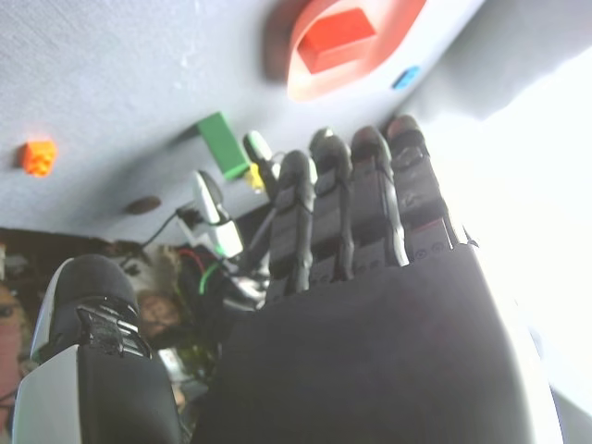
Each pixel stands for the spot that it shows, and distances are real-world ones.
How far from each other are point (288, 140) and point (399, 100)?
240 millimetres

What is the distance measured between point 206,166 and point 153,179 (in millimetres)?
68

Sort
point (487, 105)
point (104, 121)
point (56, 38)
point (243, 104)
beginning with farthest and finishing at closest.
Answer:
point (487, 105)
point (243, 104)
point (104, 121)
point (56, 38)

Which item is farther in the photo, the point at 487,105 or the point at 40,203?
the point at 487,105

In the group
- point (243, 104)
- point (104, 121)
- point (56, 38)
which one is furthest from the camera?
point (243, 104)

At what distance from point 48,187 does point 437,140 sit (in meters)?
0.59

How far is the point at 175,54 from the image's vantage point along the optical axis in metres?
0.21

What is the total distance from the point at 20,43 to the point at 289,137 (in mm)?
333

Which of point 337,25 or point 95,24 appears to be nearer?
point 95,24

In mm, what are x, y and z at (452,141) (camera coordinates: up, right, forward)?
(175, 251, 563)

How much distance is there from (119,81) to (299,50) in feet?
0.45

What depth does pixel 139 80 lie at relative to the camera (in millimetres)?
212

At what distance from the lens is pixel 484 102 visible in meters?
0.46

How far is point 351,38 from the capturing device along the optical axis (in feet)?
0.78

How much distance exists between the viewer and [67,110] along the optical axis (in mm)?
204

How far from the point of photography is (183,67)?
0.22 metres

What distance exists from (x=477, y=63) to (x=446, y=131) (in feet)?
0.45

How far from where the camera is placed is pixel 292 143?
1.602 ft

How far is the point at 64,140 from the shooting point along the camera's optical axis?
0.23m

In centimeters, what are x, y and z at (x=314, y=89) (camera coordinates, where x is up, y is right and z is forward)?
(15.5, -0.2, 32.1)

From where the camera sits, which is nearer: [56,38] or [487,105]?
[56,38]

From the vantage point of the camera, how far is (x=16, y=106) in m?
0.18

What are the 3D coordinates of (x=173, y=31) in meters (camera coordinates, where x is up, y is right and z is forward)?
(0.128, -0.090, 0.189)
